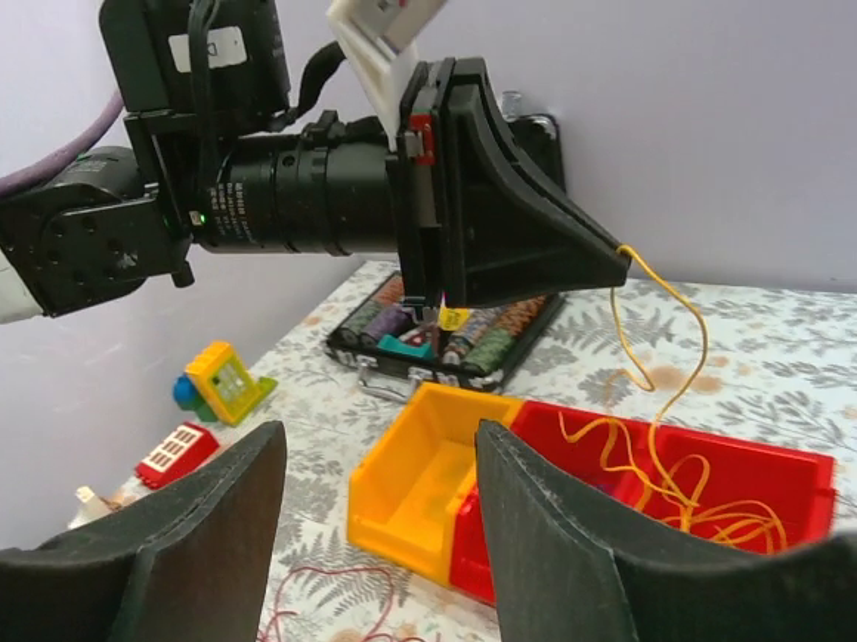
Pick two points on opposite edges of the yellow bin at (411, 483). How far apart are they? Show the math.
True size ≈ 18.3 cm
Edges: (388, 559), (458, 388)
Apparent size = √((458 - 388)² + (559 - 388)²) = 185 px
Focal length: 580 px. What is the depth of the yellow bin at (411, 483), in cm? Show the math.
Depth = focal length × true size / apparent size = 580 × 18.3 / 185 = 57.4 cm
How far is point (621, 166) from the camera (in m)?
0.687
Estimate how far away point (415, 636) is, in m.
0.493
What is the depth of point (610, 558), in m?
0.064
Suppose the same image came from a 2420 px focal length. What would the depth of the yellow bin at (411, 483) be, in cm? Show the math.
Depth = focal length × true size / apparent size = 2420 × 18.3 / 185 = 239.4 cm
